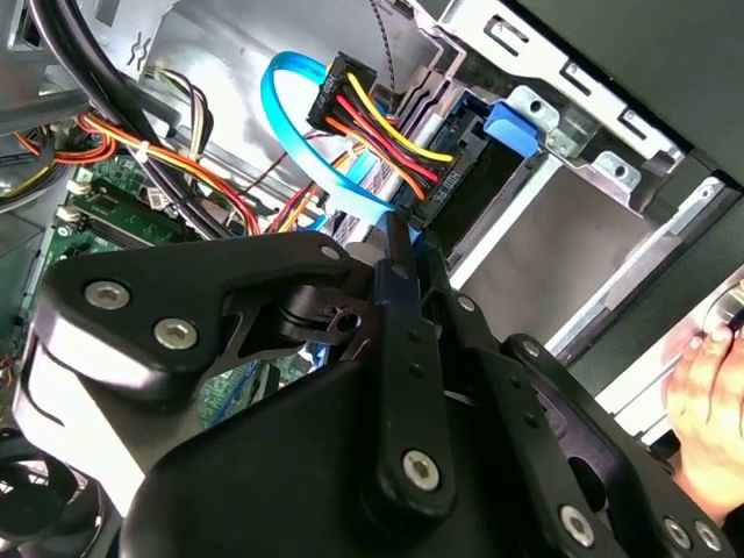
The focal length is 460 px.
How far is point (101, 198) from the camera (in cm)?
27.6
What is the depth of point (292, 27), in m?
0.263
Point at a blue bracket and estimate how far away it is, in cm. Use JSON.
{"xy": [505, 127], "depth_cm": 13.4}
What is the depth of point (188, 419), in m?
0.072
